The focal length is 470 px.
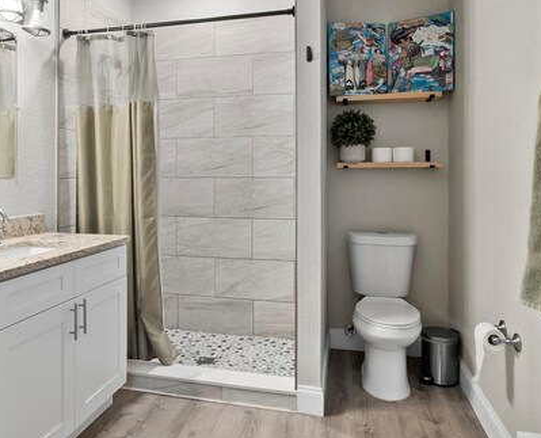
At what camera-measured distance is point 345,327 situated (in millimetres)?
3368

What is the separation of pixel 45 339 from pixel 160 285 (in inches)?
40.0

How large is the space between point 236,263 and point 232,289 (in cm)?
19

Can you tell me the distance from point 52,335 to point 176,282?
174cm

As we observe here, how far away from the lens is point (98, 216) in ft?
8.72

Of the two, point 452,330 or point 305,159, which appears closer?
point 305,159

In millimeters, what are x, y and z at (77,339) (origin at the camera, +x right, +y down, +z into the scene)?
(-815, 509, 1942)

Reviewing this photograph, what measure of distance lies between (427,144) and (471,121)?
57 centimetres

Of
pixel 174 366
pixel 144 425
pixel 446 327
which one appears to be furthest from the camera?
pixel 446 327

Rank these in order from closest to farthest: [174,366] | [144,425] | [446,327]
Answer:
[144,425] → [174,366] → [446,327]

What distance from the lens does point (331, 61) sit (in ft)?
9.94

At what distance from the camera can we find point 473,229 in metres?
2.61

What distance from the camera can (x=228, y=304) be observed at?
3.44 meters

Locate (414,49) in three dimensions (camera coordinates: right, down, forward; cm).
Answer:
(88, -106, 300)

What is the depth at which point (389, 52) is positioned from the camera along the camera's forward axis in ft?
10.0

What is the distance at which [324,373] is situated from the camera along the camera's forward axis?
259 cm

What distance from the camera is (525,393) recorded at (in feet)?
6.23

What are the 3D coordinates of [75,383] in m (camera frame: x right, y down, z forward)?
(-0.82, 0.69, 1.94)

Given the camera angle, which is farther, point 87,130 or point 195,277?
point 195,277

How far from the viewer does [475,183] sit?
8.42 ft

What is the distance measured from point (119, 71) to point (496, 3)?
1.91 m

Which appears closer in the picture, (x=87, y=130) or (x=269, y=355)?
(x=87, y=130)

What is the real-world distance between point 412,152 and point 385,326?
3.74 feet
